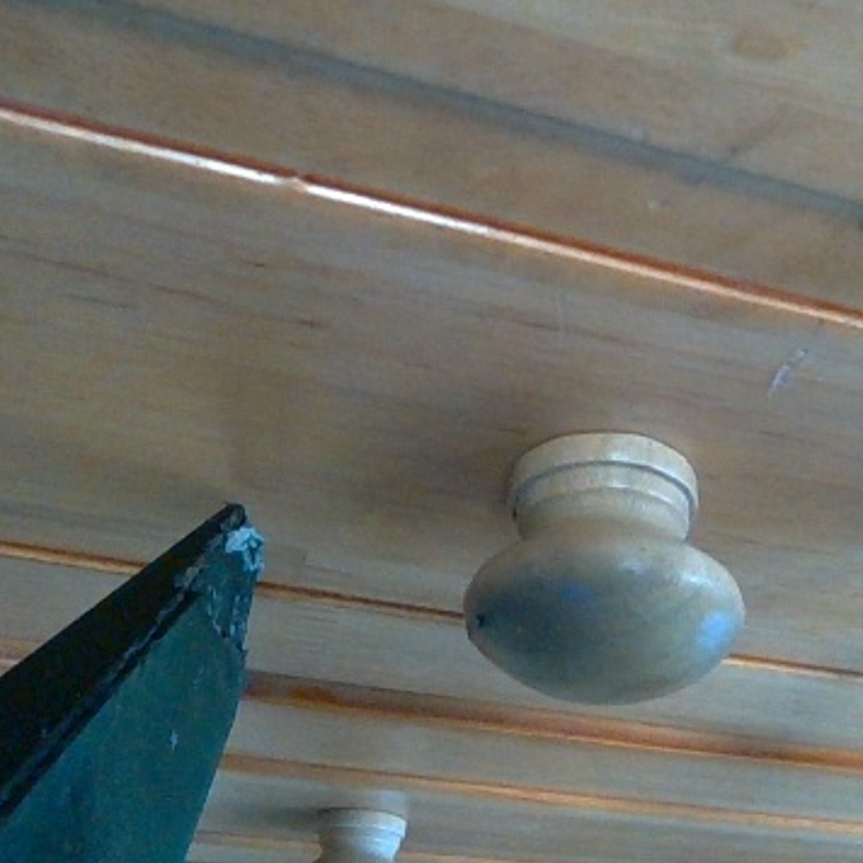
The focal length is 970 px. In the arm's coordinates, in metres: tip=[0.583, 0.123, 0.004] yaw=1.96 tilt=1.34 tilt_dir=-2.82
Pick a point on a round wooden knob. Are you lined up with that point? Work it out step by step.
Round wooden knob: at (604, 590)
Spot straight below the gripper: (632, 529)
Gap right in the image ~ -0.007 m
Gap up in the image ~ -0.015 m
Image right, in the arm's axes = (cos(yaw), sin(yaw)) = (cos(1.96), sin(1.96)) = (-0.379, 0.925)
Image up, in the arm's axes = (-sin(yaw), cos(yaw)) = (-0.925, -0.379)
Move = gap right * image right + gap up * image up = -0.007 * (-0.379, 0.925) + (-0.015) * (-0.925, -0.379) = (0.017, -0.001) m
Goal = tip + move = (0.583, 0.123) + (0.017, -0.001) = (0.600, 0.122) m
Distance to move = sqrt(0.017**2 + (-0.001)**2) = 0.017 m
Lined up (within 0.02 m)? 0.017 < 0.02, so yes
